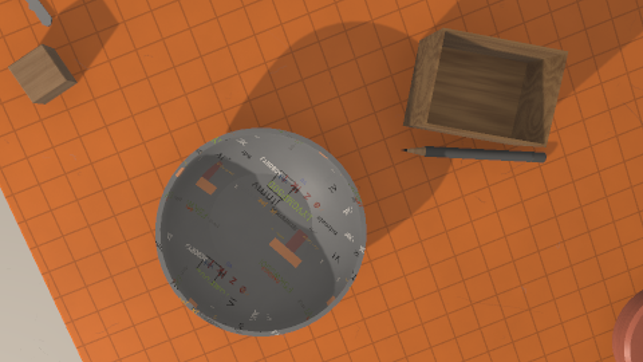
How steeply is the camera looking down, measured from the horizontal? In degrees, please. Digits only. 83
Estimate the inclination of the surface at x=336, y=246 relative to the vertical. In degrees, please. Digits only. 42
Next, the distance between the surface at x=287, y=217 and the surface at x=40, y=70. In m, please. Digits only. 0.19
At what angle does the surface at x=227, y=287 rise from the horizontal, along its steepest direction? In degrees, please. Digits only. 41
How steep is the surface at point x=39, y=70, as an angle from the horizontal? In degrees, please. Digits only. 0
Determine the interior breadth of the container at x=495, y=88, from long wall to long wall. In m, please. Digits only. 0.06
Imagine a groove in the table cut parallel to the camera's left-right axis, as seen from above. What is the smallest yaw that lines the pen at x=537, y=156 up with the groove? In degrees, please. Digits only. 3
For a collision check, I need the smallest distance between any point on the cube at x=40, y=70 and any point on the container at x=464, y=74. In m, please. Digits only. 0.23
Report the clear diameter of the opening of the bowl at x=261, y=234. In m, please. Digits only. 0.13
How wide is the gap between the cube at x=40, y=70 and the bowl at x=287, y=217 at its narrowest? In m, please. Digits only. 0.10
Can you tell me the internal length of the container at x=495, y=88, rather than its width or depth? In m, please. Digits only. 0.08
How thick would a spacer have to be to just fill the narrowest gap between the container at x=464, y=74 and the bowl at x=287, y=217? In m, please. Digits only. 0.06
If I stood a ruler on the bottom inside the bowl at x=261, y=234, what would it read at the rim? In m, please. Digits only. 0.05
